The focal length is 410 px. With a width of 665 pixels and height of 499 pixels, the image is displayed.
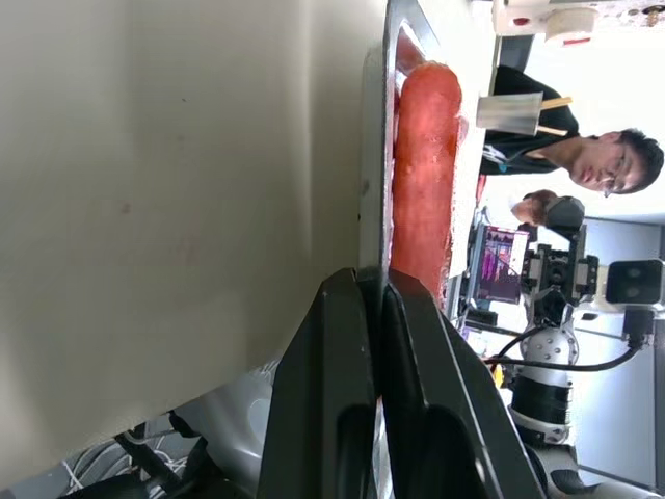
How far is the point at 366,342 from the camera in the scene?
65 millimetres

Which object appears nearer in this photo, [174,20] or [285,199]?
[174,20]

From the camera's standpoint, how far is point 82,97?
0.061 meters

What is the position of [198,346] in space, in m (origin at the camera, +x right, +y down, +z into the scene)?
(-0.024, 0.017, 0.074)

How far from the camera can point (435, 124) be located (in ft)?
0.310

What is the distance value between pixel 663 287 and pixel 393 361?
340 millimetres

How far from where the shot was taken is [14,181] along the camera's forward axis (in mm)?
55

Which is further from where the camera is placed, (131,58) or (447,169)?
(447,169)

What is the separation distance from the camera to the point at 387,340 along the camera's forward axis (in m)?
0.071

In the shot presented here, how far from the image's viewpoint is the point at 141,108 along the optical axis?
2.77 inches

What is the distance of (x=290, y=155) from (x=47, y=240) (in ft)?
0.185

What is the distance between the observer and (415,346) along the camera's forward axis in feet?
0.211

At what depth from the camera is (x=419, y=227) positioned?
0.098 metres

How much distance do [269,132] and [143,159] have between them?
0.032 m

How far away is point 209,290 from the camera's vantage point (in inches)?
2.97

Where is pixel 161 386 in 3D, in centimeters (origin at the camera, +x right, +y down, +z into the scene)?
(-3.2, 2.5, 7.6)

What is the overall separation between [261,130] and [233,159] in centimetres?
1.0

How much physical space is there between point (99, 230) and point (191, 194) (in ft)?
0.063

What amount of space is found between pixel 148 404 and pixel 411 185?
0.234 ft

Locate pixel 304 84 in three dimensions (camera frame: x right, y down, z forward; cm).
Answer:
(-0.7, -4.2, 10.3)
